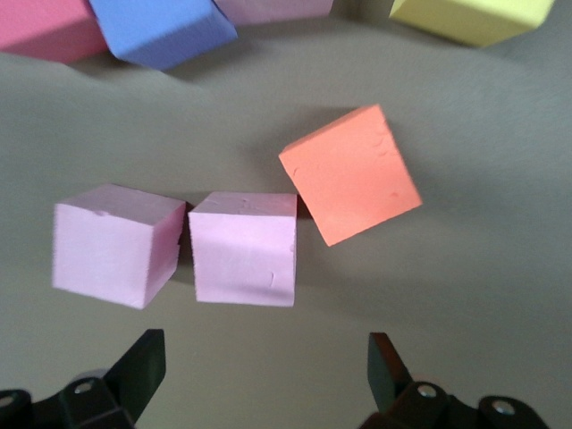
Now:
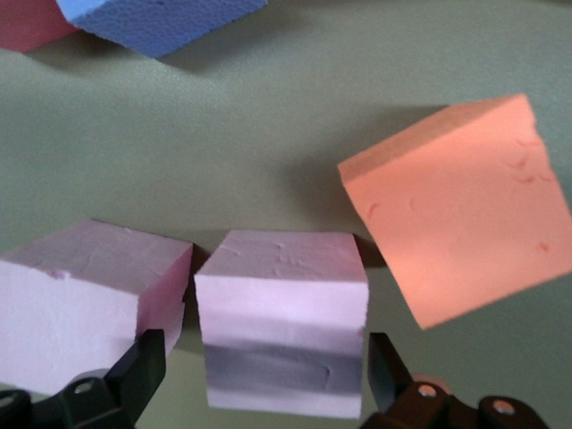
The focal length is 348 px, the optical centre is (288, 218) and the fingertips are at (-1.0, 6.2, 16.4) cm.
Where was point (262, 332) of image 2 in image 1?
[231, 249]
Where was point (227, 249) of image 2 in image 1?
[210, 201]
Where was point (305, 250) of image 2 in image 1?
[261, 202]
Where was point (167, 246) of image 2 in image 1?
[168, 201]
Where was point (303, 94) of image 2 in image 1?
[262, 97]
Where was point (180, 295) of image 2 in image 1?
[177, 236]
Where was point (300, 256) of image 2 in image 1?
[257, 204]
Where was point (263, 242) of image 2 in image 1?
[234, 198]
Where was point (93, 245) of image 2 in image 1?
[118, 198]
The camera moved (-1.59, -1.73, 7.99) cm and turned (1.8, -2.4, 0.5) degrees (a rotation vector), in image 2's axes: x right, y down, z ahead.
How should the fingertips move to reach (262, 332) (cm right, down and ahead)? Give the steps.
Match in image 1: (231, 249)
Lens distortion: small
Without the rotation = (231, 249) rotated by (-1.8, 2.4, -0.5) degrees = (246, 260)
Parallax in y = 260 - 332 = -72 px
Pixels from centre = 260 - 218 = 42 px
Depth = (focal length * move down - pixels from centre * move ahead) / parallax = (348 * (-1.73) - 42 * 7.99) / (-72) = (-602.04 - 335.58) / (-72) = -937.62 / (-72) = 13.0 cm
Right of the camera = (x - centre x) * depth / focal length = (262 - 288) * 13.0 / 348 = -1.0 cm
Down from the camera = (y - centre y) * depth / focal length = (332 - 218) * 13.0 / 348 = 4.3 cm
Offset = (right, down, depth) - fingertips = (-1.0, 4.3, 13.0) - (-1.0, 6.2, 16.4) = (0.0, -1.9, -3.4) cm
If I closed now, would that point be between the fingertips? no
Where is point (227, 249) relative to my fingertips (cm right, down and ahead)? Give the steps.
Match in image 1: (210, 201)
Lens distortion: small
Without the rotation = (210, 201) rotated by (-1.8, 2.4, -0.5) degrees = (225, 213)
Parallax in y = 213 - 249 = -36 px
Pixels from centre = 213 - 218 = -5 px
Depth = (focal length * move down - pixels from centre * move ahead) / parallax = (348 * (-1.73) - (-5) * 7.99) / (-36) = (-602.04 - (-39.95)) / (-36) = -562.09 / (-36) = 15.6 cm
Right of the camera = (x - centre x) * depth / focal length = (227 - 288) * 15.6 / 348 = -2.7 cm
Down from the camera = (y - centre y) * depth / focal length = (249 - 218) * 15.6 / 348 = 1.4 cm
Offset = (right, down, depth) - fingertips = (-2.7, 1.4, 15.6) - (-1.0, 6.2, 16.4) = (-1.7, -4.8, -0.8) cm
If I closed now, would that point be between the fingertips? no
